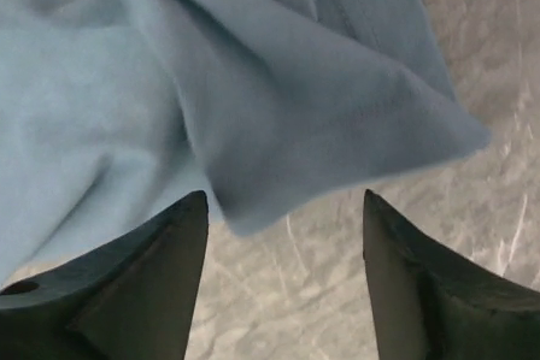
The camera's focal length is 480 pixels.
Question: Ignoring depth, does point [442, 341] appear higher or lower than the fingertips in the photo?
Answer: lower

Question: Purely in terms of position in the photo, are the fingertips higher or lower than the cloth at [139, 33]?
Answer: lower

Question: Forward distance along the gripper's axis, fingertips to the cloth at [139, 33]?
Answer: 3.3 cm

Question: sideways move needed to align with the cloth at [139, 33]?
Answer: left 4.2 cm

